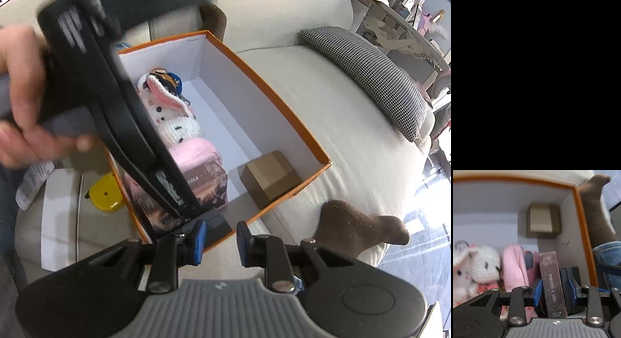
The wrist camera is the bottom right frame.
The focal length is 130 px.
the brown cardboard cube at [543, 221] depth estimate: 21.9 centimetres
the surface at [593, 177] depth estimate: 30.2 centimetres
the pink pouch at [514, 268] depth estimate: 15.3 centimetres
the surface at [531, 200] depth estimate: 20.8 centimetres
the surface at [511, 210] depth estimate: 23.4 centimetres
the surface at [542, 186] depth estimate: 17.5 centimetres
